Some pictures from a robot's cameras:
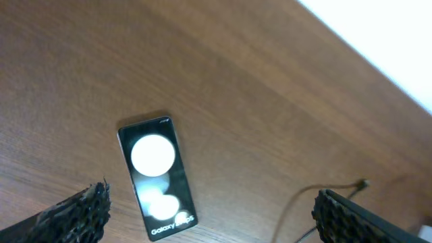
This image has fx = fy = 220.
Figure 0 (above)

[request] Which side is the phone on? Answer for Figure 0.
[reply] Left.
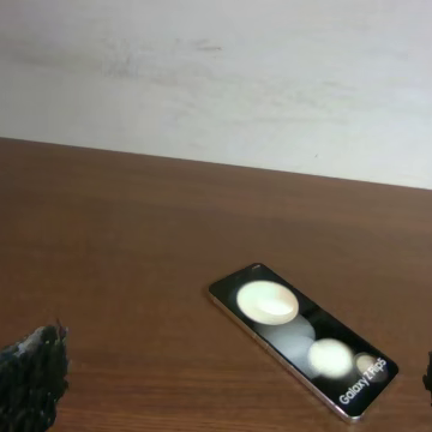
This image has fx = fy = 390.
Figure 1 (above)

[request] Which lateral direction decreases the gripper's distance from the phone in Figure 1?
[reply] Right.
